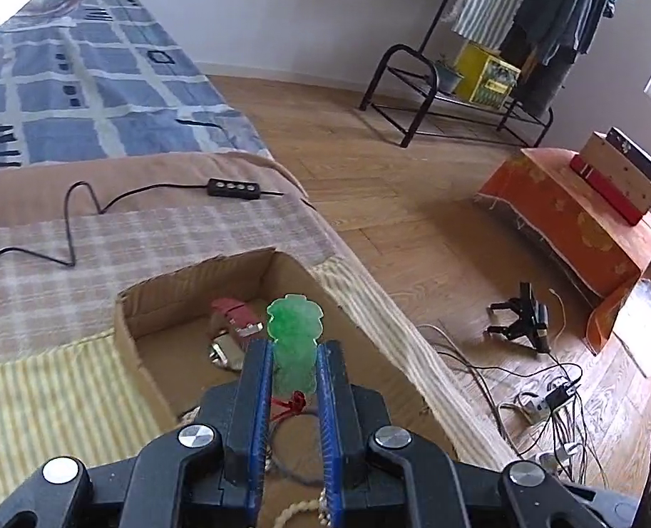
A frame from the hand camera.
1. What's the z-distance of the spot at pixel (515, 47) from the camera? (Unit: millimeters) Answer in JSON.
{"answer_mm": 2053}
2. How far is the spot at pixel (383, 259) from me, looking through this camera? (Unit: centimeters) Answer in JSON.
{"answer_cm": 117}
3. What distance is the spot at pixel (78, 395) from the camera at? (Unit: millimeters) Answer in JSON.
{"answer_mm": 285}
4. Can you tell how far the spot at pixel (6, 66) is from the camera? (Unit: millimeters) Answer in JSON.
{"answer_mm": 594}
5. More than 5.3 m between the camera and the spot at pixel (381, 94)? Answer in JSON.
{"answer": false}
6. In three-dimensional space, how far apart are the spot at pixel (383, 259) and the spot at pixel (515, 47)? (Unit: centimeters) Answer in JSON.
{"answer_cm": 173}
